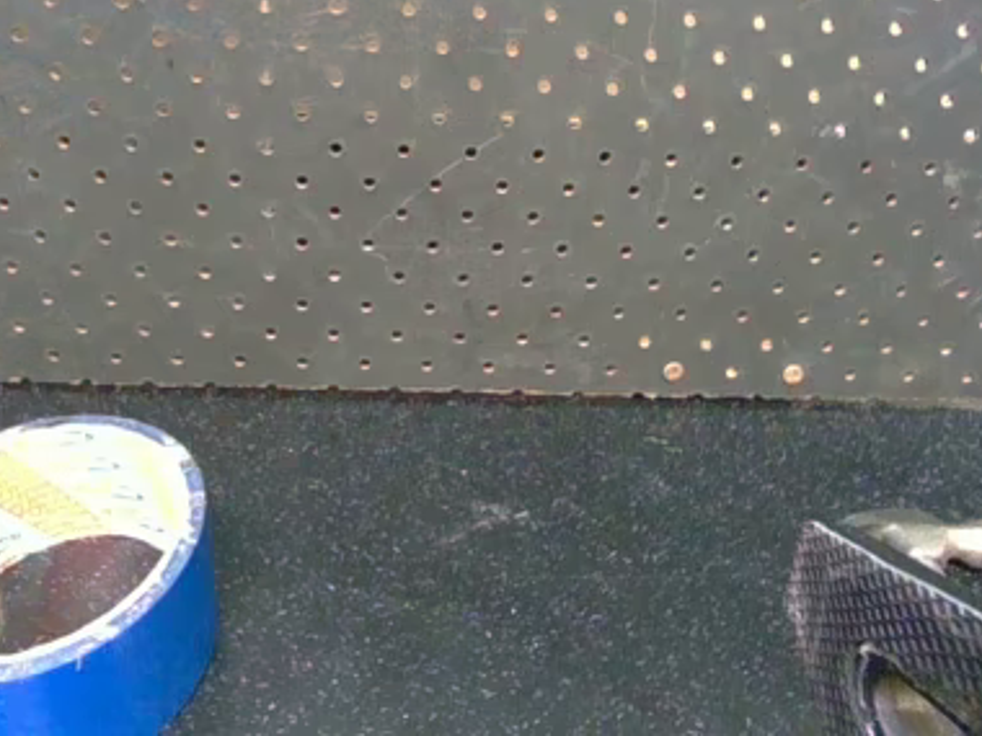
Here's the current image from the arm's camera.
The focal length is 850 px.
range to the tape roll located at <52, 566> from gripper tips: 8.6 inches.
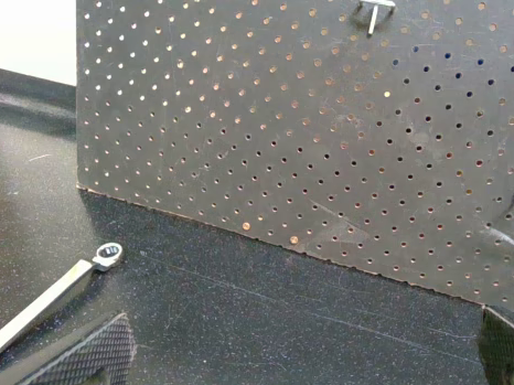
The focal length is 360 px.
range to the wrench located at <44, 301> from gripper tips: 9.8 inches.
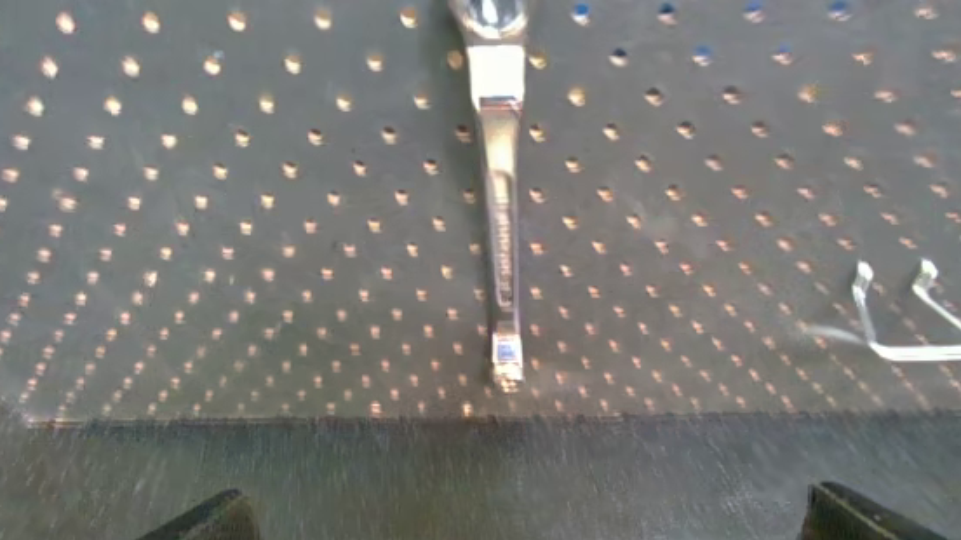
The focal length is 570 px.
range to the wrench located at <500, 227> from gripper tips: 5.6 inches.
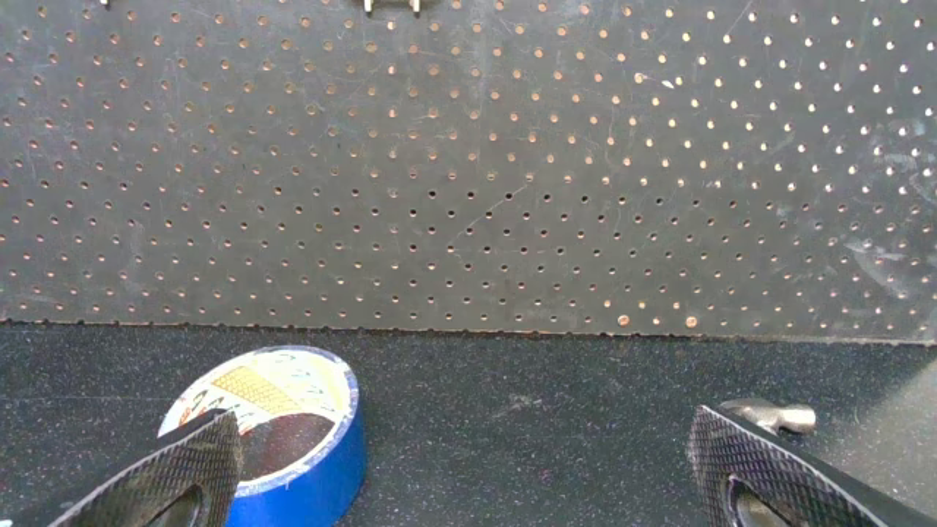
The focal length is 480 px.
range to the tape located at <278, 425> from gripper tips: 8.7 inches.
